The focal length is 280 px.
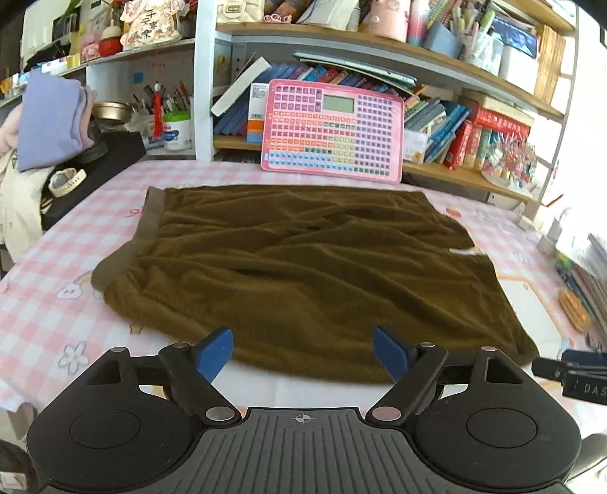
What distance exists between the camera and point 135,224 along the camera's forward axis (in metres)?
0.379

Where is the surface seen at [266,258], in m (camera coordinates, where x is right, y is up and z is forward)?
(-0.045, 0.005, 0.334)

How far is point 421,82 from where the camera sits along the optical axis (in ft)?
2.198

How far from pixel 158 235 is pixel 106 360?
0.281 meters

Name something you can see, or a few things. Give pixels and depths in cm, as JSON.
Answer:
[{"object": "brown garment", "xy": [304, 262], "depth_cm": 31.9}]

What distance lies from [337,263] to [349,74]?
0.507 meters

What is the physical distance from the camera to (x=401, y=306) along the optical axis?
29.0 cm

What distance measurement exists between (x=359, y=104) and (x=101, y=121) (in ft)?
2.219

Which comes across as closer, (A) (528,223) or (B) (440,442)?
(B) (440,442)

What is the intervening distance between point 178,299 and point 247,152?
563 millimetres

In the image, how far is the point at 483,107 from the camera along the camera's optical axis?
562 millimetres

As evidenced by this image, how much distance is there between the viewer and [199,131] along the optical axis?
1.868 ft

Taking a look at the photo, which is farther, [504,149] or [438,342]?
[504,149]

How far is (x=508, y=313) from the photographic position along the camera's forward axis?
0.294m

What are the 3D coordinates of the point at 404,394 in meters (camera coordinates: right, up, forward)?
(0.027, -0.036, 0.067)

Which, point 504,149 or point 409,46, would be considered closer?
point 409,46

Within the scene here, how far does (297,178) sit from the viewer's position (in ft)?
1.852

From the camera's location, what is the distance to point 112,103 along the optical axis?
0.534 meters
